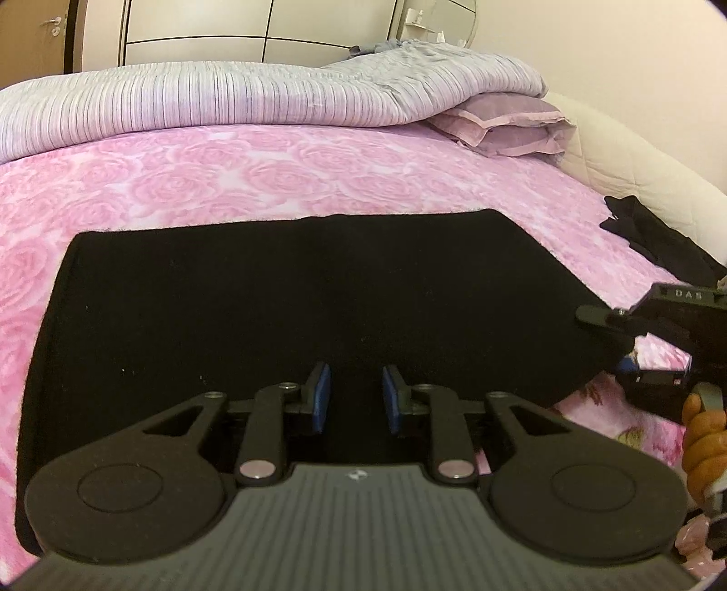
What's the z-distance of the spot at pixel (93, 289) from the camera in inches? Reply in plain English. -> In this image, the depth of the spot at pixel (93, 289) is roughly 6.8 in.
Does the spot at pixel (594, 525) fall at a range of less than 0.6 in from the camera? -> No.
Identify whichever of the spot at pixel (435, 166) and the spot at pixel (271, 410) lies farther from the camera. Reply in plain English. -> Of the spot at pixel (435, 166) and the spot at pixel (271, 410), the more distant from the viewpoint is the spot at pixel (435, 166).
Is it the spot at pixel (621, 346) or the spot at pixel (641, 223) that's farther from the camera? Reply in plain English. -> When the spot at pixel (621, 346) and the spot at pixel (641, 223) are compared by camera distance, the farther is the spot at pixel (641, 223).
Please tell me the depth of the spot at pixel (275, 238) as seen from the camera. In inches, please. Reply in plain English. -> In camera coordinates, the spot at pixel (275, 238) has a depth of 9.6 in.
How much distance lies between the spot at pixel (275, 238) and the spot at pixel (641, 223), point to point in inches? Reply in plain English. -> Straight-line distance, the spot at pixel (275, 238) to the spot at pixel (641, 223): 29.9 in.
